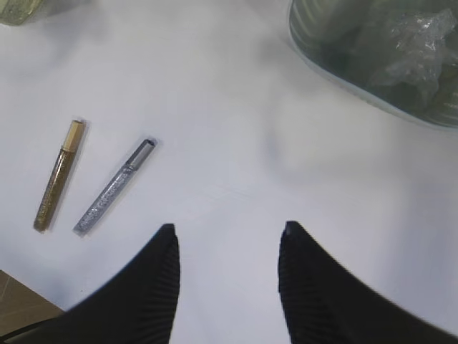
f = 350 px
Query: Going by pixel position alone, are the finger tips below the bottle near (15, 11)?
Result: Yes.
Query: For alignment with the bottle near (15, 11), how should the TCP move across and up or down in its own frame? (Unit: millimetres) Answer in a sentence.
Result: The sideways and vertical offset from the gripper's axis to the bottle near (15, 11) is 213 millimetres left and 61 millimetres up.
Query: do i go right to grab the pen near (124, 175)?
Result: No.
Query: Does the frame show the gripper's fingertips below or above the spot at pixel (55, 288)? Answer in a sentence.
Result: In the frame, the gripper's fingertips are above the spot at pixel (55, 288).
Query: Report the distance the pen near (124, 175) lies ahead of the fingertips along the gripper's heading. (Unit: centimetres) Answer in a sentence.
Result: Ignoring sideways offset, the pen near (124, 175) is ahead of the fingertips along the tool axis by 22.3 centimetres.
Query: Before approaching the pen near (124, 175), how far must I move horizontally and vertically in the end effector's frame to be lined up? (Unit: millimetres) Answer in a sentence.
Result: In the gripper's own frame, pointing the fingers straight at the pen near (124, 175) calls for a shift of 100 millimetres left and 90 millimetres down.
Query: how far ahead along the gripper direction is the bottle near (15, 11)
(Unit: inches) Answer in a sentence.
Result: The approach-axis offset between the TCP and the bottle near (15, 11) is 11.9 inches.
